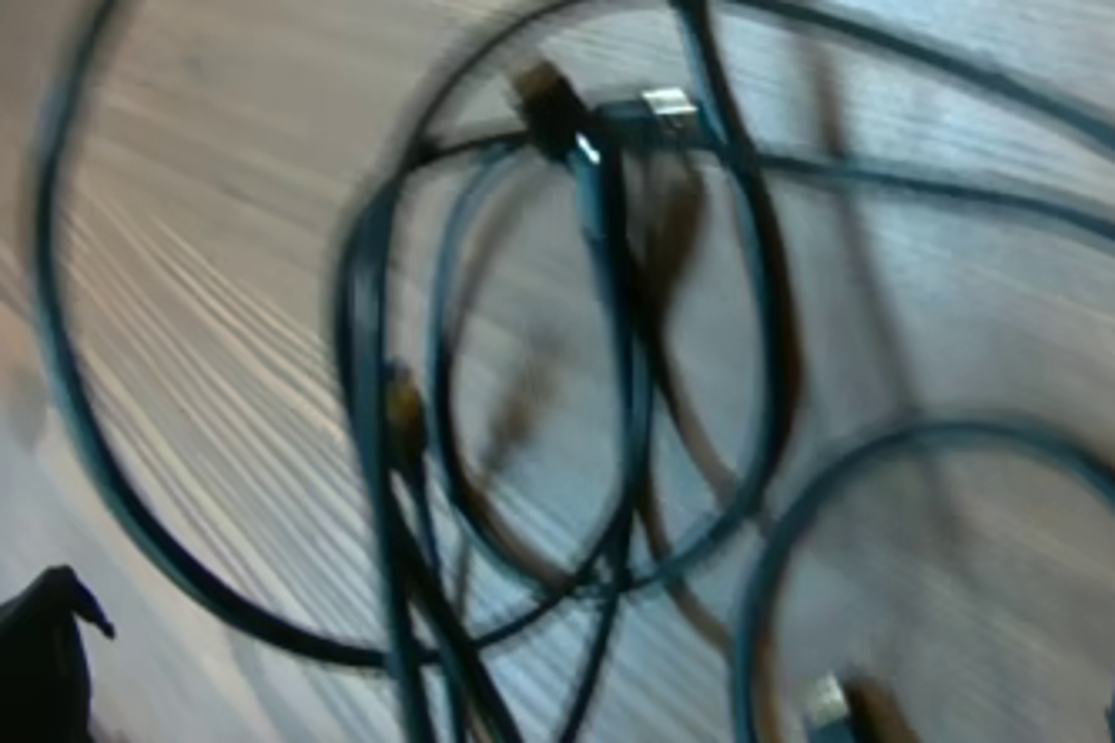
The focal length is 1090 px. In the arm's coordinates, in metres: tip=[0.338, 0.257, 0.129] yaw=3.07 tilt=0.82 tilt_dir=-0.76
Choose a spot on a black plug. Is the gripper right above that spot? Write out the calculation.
Black plug: pixel (842, 734)
Going straight down, the gripper lands at: (1098, 481)
Error right in the picture ≈ -0.053 m
Error up in the picture ≈ -0.059 m
Picture right, in the arm's axes = (cos(yaw), sin(yaw)) = (cos(3.07), sin(3.07)) = (-0.997, 0.072)
Picture up, in the arm's axes = (-sin(yaw), cos(yaw)) = (-0.072, -0.997)
Move = error right × picture right + error up × picture up = -0.053 × (-0.997, 0.072) + (-0.059) × (-0.072, -0.997) = (0.057, 0.055) m
Target = tip + move = (0.338, 0.257) + (0.057, 0.055) = (0.395, 0.312) m
Length of the move = √(0.057² + 0.055²) = 0.079 m
Lined up (within 0.02 m)? 0.079 ≥ 0.02, so no
